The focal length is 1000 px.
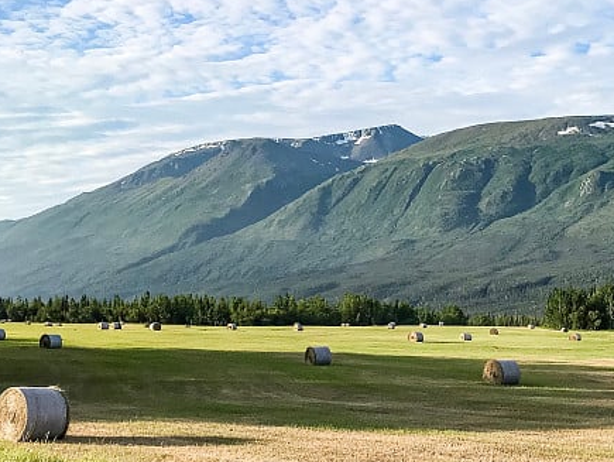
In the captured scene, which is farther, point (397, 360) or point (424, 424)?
point (397, 360)

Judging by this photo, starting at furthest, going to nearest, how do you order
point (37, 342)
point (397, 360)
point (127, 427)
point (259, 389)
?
point (37, 342) > point (397, 360) > point (259, 389) > point (127, 427)

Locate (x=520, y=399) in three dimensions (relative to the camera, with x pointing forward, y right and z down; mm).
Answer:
(34651, 7425, 5863)

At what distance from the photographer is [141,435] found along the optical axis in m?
24.6

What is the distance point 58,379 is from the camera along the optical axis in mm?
41569

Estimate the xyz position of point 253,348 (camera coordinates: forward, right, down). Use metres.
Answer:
(70.17, -3.63, 8.07)

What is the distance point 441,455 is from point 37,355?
3879cm

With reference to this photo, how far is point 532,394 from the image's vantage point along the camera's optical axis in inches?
1432

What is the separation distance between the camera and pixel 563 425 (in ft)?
88.8

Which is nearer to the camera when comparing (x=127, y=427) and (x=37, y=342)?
(x=127, y=427)

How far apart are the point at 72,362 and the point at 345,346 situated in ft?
92.7

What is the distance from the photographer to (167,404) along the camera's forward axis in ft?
107

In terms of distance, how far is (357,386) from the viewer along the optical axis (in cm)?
4054

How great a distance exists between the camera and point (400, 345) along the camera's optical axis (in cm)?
7880

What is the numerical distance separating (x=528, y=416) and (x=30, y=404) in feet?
46.4

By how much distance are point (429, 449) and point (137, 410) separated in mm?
11719

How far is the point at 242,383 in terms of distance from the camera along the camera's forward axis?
40833 millimetres

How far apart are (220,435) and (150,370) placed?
75.9 feet

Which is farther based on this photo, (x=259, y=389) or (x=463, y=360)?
(x=463, y=360)

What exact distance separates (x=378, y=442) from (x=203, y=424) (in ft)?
18.9

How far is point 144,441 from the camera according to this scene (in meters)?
23.6

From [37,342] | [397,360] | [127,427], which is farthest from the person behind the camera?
[37,342]

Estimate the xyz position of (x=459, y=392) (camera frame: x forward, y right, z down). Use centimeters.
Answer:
(3758, 574, 606)
